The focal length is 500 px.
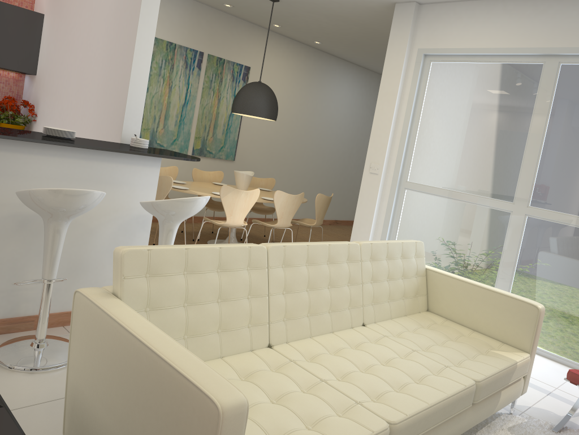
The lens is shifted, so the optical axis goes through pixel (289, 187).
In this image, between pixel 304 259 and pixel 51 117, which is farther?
pixel 51 117

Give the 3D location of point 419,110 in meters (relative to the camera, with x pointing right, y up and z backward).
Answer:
(1.41, 0.84, -5.44)

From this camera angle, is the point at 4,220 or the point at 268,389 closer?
the point at 268,389

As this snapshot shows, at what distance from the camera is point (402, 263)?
11.2 feet

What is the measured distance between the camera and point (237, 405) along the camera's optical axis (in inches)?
53.2

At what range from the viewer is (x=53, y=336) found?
3.07m

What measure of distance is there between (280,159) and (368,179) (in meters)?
3.30

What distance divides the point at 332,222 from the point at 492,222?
213 inches

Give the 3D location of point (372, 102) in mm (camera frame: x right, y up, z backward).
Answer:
(1707, 1762, -10314)

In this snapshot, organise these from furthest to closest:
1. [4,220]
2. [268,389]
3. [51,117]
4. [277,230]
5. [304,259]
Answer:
[277,230]
[51,117]
[4,220]
[304,259]
[268,389]

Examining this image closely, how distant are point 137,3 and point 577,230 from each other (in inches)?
163

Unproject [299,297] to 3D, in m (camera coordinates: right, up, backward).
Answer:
(0.06, -0.58, -2.65)

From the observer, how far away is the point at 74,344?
1.94 meters

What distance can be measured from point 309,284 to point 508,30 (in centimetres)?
349

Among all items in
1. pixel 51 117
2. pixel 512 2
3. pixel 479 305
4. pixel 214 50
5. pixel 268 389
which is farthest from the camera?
pixel 214 50

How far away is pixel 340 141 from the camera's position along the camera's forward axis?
9.82 meters

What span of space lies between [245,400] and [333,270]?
154 centimetres

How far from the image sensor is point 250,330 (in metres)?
2.39

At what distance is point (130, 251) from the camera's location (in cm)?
198

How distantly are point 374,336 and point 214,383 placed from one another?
65.5 inches

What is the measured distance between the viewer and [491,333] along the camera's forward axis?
3.26 meters

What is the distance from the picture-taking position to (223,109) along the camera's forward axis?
769cm

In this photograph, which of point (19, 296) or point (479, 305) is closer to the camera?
point (19, 296)
